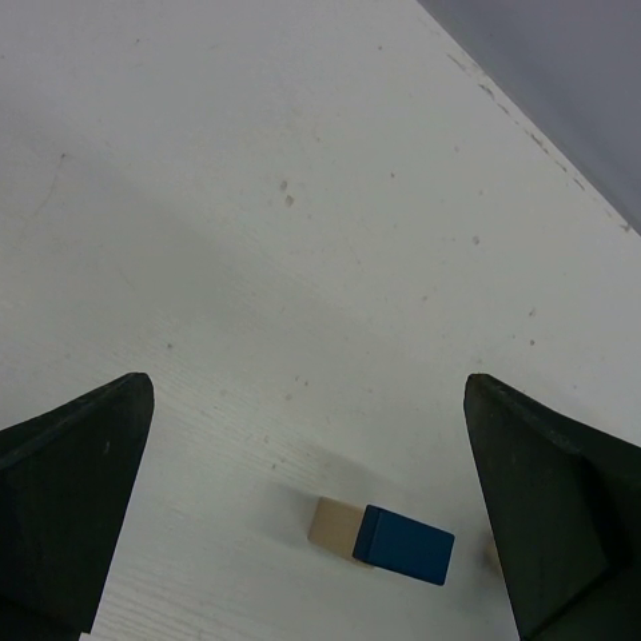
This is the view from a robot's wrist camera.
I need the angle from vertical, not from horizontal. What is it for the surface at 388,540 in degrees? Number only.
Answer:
87
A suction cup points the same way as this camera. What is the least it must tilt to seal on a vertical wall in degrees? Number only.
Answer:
60
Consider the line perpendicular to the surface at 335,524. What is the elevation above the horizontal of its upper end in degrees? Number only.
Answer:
2
